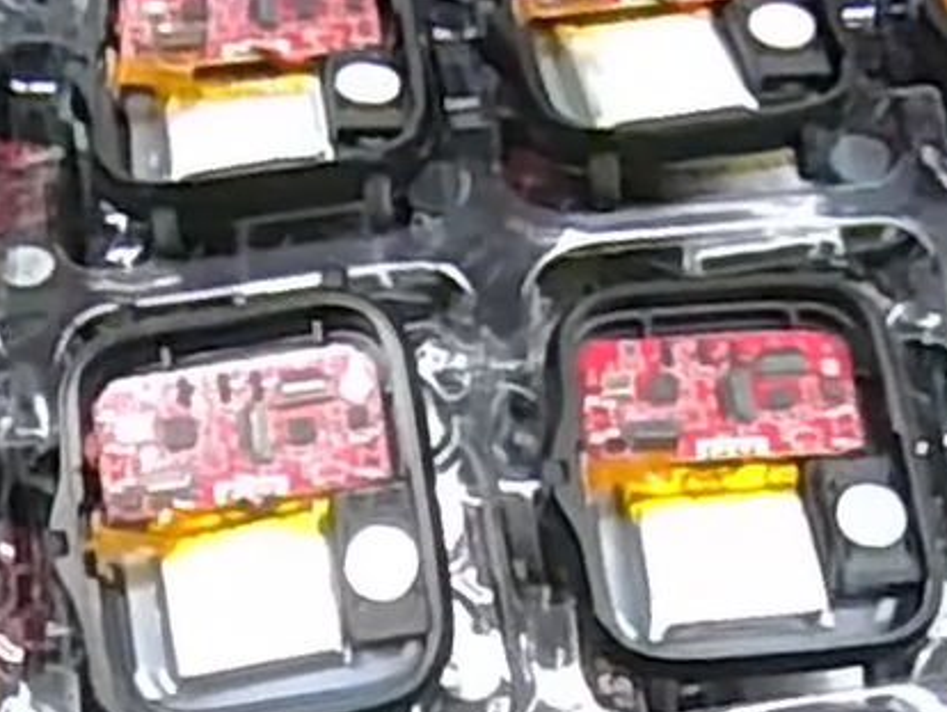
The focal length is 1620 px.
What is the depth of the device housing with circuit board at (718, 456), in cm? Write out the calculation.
Edges: (553, 478), (928, 478)
Physical span ~ 3.9 cm
Apparent span = 928 - 553 = 375 px
Distance = focal length * physical span / apparent span = 1620 * 3.9 / 375 = 16.8 cm
